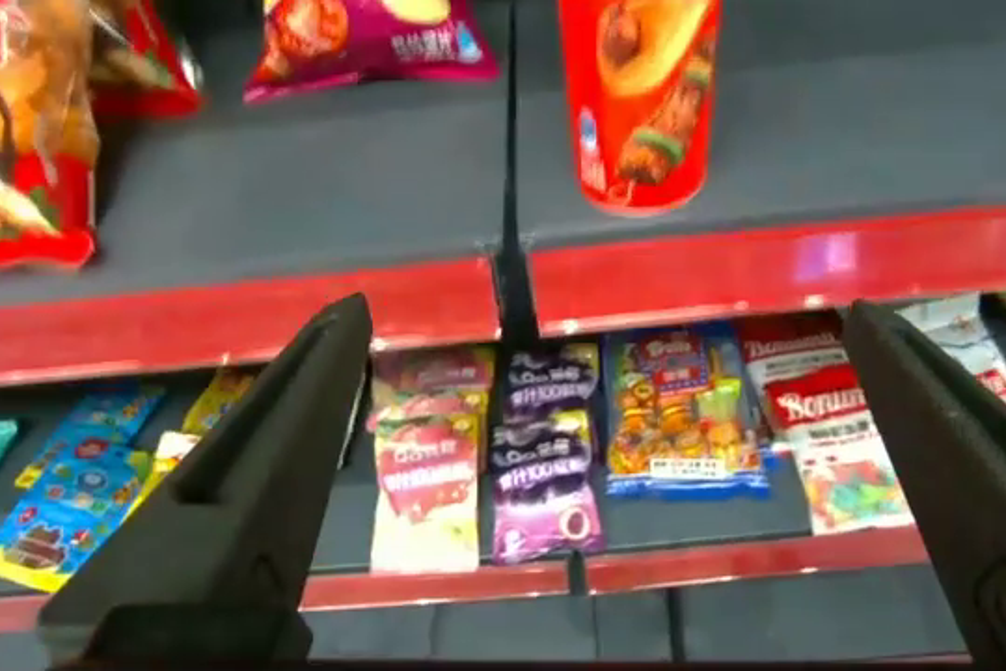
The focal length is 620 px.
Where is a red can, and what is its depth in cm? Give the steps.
Position in the image: (636, 94)
Endpoints: (570, 107), (710, 107)
Apparent size = 710 - 570 = 140 px
Real size ~ 5.9 cm
Depth = focal length * real size / apparent size = 620 * 5.9 / 140 = 26.1 cm
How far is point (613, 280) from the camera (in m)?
0.28
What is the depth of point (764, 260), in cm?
27.4
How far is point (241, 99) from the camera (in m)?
0.41
